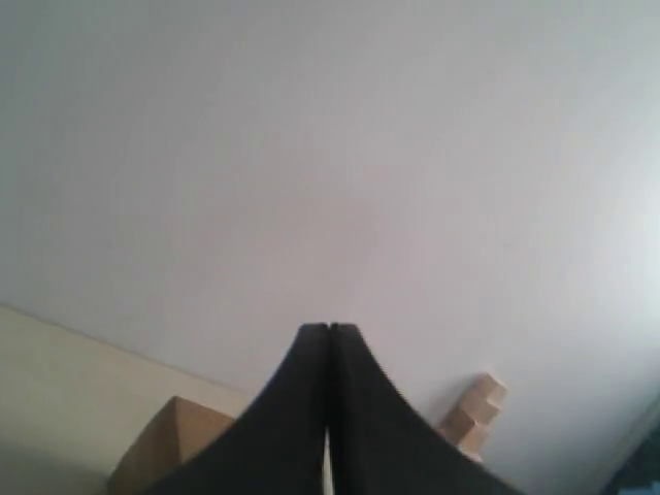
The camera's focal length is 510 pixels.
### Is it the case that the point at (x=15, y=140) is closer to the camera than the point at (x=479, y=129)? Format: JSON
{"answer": true}

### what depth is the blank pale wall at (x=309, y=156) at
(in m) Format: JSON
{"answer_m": 0.671}

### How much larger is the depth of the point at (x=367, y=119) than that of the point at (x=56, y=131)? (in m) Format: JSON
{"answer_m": 0.118}

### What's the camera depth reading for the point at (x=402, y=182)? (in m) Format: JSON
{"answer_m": 0.737}

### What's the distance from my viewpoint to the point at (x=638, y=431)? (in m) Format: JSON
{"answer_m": 1.256}

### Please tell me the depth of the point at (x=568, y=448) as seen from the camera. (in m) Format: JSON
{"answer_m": 1.222}

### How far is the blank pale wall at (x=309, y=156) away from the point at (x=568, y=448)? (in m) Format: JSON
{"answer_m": 1.024}

